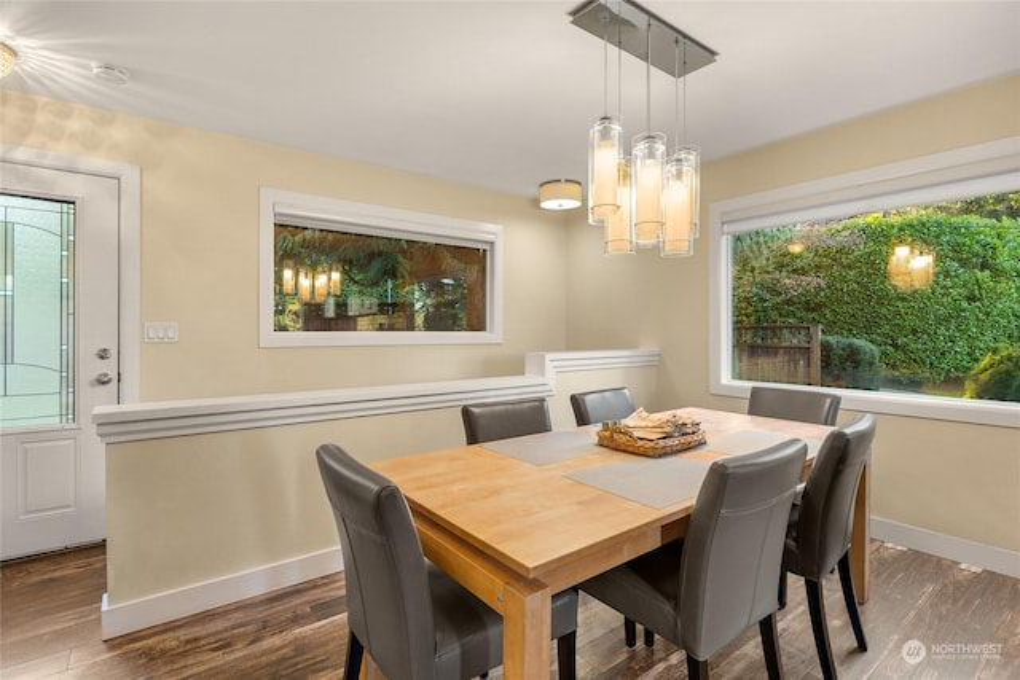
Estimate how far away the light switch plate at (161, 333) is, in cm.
292.4
